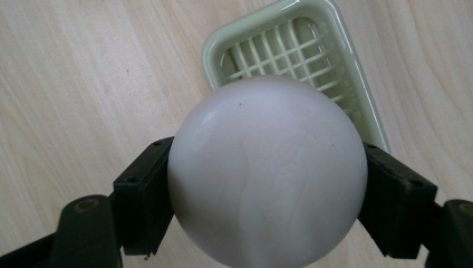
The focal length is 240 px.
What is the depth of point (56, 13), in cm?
17.1
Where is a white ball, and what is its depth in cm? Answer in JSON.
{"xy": [268, 170], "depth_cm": 6.7}
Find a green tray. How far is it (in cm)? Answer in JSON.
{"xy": [288, 41], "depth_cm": 15.3}
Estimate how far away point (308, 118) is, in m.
0.068
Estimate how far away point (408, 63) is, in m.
0.166
